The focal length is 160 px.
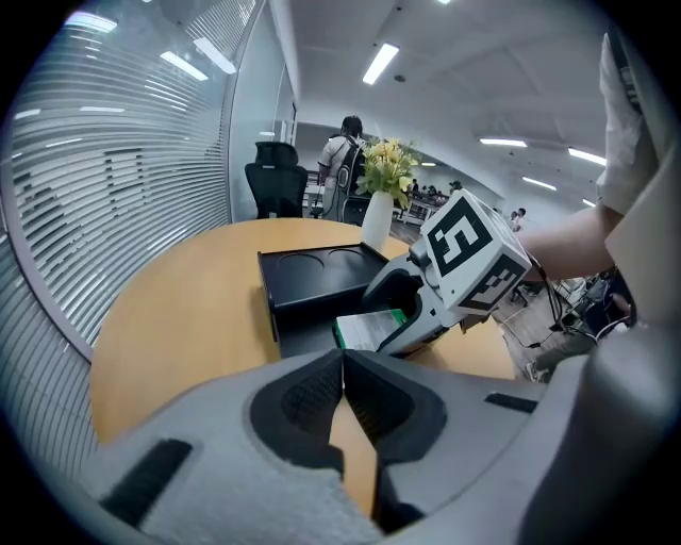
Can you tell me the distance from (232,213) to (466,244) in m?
1.377

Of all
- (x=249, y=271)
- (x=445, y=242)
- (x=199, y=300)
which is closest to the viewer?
(x=445, y=242)

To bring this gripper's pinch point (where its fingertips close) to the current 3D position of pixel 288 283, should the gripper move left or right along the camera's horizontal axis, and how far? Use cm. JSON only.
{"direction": "left", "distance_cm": 9.2}

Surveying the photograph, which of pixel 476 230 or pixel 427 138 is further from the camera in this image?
pixel 427 138

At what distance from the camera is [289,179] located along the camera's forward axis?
41.68 inches

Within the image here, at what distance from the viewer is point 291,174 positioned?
3.382 feet

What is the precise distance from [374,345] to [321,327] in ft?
0.276

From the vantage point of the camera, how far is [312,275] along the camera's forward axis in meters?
0.278

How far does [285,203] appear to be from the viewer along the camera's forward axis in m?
1.209

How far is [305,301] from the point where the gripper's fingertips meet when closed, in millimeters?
133

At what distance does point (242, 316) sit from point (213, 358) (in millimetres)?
91

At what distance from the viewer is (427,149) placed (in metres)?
3.537

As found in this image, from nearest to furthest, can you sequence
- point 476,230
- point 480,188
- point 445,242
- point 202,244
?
point 476,230, point 445,242, point 202,244, point 480,188

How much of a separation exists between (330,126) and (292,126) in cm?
96.9

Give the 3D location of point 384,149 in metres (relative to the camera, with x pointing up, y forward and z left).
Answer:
(0.268, 0.296, -0.095)

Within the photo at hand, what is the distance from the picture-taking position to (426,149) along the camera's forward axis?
354.3 cm

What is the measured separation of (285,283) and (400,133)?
5009 mm

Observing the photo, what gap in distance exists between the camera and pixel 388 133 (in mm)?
3303

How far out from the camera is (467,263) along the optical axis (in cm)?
10.8

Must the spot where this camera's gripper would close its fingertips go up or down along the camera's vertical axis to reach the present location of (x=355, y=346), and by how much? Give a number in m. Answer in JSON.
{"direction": "down", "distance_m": 0.050}

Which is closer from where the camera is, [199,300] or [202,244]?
[199,300]

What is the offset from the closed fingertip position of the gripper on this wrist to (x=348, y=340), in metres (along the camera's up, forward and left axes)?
(-0.043, 0.104, -0.002)

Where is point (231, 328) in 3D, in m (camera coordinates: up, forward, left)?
(-0.099, 0.239, 0.191)

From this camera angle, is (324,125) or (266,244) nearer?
(266,244)

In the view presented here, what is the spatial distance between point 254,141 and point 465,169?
5.821 metres

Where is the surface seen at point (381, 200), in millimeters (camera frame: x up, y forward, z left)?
(170, 360, -96)

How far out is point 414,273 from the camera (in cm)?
19.6
